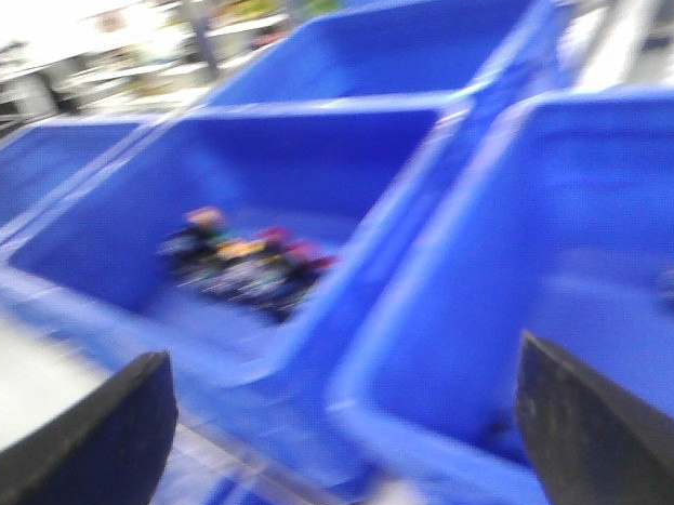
**How far away from the viewer does the spot at pixel column 570, row 466 sit? No need to be exact. Reply in plain English.**
Estimated at 4 inches.

**camera distance: the spot at pixel column 97, row 224 less than the spot at pixel column 298, row 385? (yes/no)**
No

**Tell me the distance from the camera to the spot at pixel column 579, row 228. No need to be exact. Reply in plain English.**
About 19 inches from the camera.

**From the camera, how far is the spot at pixel column 504, row 329? No need to be exact. Reply in plain English.**
I'd say 16 inches.

**What's the camera depth reading for the spot at pixel column 504, row 415? No need to be exact. Reply in plain English.**
It's 16 inches away.

**How far does the camera sit from the spot at pixel column 608, row 297? No need to be exact. Reply in plain English.**
The depth is 18 inches.

